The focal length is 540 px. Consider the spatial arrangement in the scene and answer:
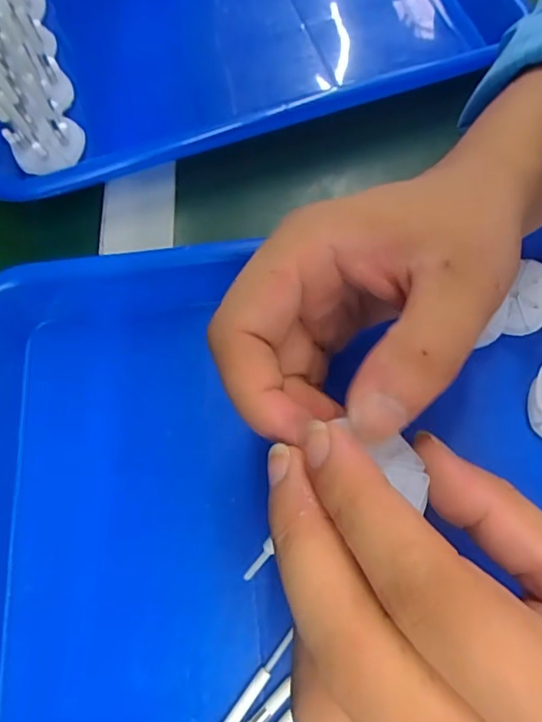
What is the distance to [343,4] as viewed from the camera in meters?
0.356

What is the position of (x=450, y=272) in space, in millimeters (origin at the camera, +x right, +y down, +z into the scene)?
(55, -27, 159)

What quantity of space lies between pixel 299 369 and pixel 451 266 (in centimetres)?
6.2

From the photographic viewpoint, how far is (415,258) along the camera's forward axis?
0.168 meters

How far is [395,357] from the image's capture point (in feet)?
0.484

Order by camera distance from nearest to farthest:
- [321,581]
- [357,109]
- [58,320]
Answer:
[321,581] → [58,320] → [357,109]

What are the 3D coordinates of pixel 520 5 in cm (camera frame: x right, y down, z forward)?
(15.1, -21.3, 30.9)

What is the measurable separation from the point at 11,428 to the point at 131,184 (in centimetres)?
14.6

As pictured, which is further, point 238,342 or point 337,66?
point 337,66

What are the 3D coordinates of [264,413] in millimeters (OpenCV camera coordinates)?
(-1, 16, 163)

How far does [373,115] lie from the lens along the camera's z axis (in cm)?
31.6

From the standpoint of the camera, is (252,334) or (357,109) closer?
(252,334)

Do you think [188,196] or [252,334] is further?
[188,196]

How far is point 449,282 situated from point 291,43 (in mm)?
261

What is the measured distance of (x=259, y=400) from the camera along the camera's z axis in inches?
6.45

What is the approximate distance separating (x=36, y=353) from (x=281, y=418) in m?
0.151

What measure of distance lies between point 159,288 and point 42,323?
56mm

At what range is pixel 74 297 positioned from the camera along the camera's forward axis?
0.263m

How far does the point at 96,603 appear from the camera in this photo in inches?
9.12

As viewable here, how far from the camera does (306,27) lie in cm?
34.7

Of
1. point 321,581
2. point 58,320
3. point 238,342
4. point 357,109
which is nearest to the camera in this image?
point 321,581

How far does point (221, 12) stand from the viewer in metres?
0.354

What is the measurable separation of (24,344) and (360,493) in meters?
0.195
